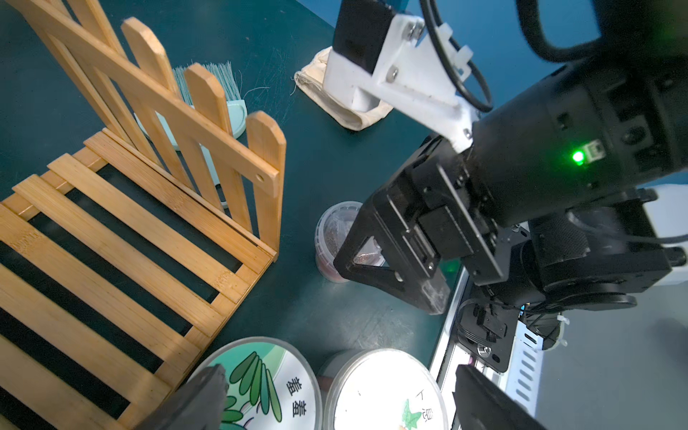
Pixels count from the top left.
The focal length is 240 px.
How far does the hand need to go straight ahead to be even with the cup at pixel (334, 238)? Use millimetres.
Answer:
121 mm
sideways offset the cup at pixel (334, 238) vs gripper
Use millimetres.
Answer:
left 4 mm
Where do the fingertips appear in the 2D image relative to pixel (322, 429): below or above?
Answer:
above
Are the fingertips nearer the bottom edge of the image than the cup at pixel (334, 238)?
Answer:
yes
